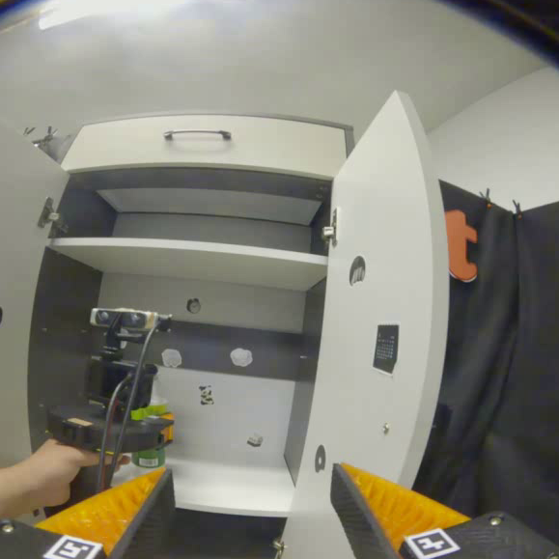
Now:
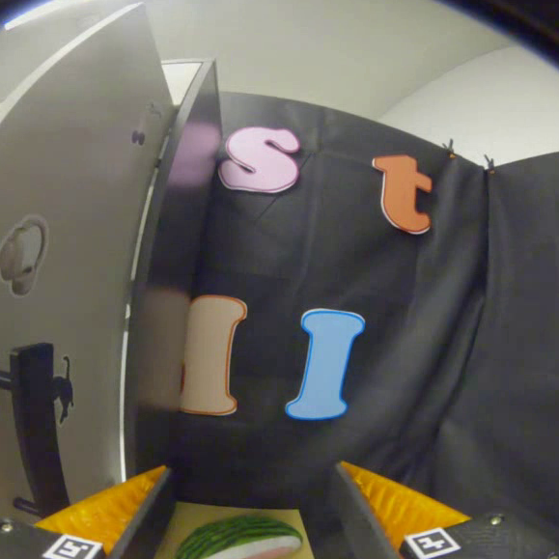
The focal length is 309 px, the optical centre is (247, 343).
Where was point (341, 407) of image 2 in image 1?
hidden
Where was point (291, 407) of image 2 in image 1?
hidden
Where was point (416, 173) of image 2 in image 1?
[465, 226]
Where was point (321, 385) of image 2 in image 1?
hidden
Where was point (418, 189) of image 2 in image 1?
[468, 241]
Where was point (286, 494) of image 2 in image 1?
hidden
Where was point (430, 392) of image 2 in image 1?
[478, 411]
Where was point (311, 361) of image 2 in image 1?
hidden
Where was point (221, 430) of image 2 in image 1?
hidden
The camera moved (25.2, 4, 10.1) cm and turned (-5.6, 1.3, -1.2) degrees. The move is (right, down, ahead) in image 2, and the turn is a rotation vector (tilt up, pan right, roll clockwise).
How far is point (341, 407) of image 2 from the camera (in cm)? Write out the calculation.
Same point in image 1: hidden, so can't triangulate
Depth ≈ 80.4 cm
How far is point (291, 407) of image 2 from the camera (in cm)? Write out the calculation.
Same point in image 1: hidden, so can't triangulate
Depth ≈ 79.4 cm
